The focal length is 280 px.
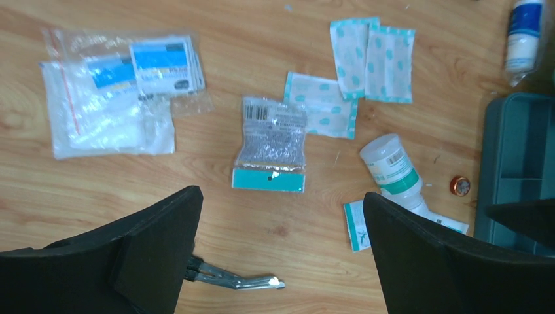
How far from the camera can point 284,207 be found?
0.321 meters

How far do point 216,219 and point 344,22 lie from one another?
0.857 ft

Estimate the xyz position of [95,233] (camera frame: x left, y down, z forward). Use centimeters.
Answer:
(5.6, 2.2, 8.4)

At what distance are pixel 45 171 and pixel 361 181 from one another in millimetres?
330

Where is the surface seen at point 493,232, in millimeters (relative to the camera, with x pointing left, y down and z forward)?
(-269, 92, 355)

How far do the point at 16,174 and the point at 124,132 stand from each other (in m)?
0.106

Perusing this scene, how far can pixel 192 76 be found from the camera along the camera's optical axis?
0.901ft

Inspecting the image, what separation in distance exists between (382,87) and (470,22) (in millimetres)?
151

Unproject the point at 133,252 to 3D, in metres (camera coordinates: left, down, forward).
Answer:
(0.044, 0.027, 0.083)

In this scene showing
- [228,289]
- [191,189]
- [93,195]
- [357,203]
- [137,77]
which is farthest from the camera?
[357,203]

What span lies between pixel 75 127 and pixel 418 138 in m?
0.373

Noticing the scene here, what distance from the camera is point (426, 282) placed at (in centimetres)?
8.3

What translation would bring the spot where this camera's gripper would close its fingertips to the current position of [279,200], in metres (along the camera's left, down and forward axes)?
(0.002, 0.027, 0.170)

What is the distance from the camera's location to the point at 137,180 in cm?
28.6

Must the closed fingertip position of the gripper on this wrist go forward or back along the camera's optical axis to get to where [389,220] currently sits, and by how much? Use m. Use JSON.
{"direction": "back", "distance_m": 0.037}

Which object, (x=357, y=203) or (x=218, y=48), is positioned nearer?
(x=218, y=48)

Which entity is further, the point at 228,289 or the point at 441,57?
the point at 441,57

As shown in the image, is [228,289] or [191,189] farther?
[228,289]

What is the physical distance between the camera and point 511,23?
0.356 metres

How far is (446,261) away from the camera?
0.073 meters

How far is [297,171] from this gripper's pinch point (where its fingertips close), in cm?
16.5

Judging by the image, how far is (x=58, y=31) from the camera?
0.260 metres

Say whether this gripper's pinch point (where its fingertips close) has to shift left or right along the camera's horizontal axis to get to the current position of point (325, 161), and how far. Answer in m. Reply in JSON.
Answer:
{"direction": "right", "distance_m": 0.051}

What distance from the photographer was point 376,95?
1.077 feet

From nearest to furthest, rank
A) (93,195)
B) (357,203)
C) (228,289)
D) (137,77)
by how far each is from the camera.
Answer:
(137,77), (93,195), (228,289), (357,203)

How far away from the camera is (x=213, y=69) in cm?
29.2

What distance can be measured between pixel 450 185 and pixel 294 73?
0.816 feet
